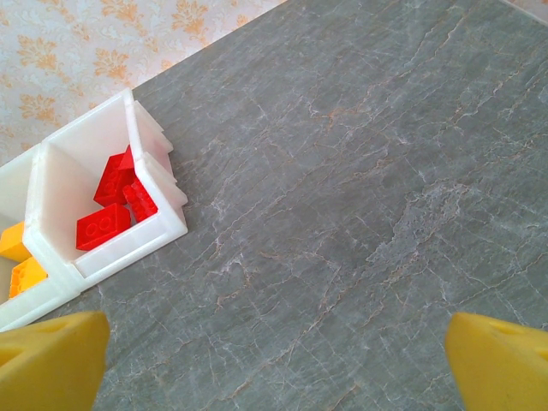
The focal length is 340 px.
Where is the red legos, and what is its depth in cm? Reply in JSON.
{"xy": [111, 210], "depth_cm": 32.8}
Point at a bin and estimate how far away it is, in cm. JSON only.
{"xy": [163, 224], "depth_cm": 30.0}
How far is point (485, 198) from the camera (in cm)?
24.9
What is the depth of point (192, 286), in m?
0.303
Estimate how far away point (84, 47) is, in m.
0.491
